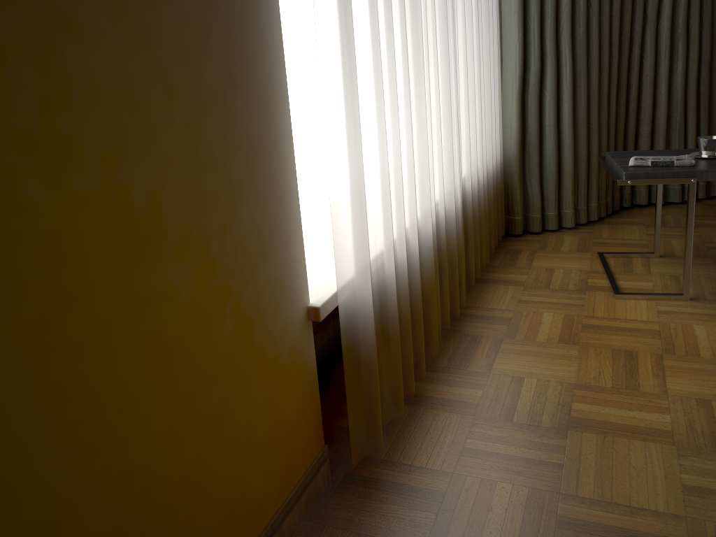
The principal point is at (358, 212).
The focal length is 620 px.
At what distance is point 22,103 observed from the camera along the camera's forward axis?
2.42 feet

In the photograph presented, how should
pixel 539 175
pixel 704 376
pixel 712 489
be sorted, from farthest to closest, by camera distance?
pixel 539 175 > pixel 704 376 > pixel 712 489

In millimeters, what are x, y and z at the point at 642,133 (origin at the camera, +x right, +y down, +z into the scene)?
(1705, -473, 3696)

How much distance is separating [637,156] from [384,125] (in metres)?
1.51

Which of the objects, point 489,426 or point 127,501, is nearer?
point 127,501

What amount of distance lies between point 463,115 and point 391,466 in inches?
55.8

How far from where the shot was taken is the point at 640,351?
2079 millimetres

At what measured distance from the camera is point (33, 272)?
29.8 inches

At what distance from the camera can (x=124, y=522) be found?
0.91m

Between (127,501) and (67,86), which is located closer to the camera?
(67,86)

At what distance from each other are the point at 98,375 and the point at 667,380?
169 centimetres

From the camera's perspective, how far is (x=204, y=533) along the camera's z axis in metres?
1.09

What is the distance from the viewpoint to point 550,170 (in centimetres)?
336

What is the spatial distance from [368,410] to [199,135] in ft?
2.81

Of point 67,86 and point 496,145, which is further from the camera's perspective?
point 496,145

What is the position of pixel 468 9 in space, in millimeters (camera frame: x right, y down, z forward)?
(446, -818, 2483)

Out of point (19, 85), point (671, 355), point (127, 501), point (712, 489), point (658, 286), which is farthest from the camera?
point (658, 286)

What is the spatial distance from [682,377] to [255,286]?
1.42 m

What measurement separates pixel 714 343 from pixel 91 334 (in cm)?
202

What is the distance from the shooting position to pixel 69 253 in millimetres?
808

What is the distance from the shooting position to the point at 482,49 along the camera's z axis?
8.87ft

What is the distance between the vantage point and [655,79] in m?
3.65

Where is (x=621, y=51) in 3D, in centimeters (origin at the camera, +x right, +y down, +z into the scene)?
(149, -91, 349)
